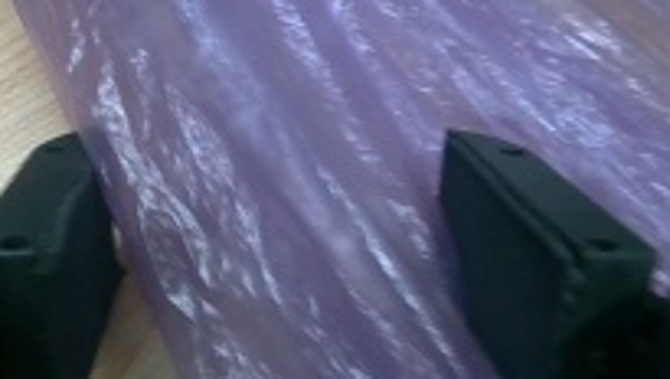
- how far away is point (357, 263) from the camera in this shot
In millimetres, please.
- 96 mm.
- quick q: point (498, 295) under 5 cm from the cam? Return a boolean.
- False
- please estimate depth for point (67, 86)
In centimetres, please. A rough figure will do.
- 10 cm.
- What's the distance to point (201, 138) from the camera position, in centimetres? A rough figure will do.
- 10 cm.
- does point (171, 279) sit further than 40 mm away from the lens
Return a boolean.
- True
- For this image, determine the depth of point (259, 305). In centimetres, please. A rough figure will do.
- 9 cm.
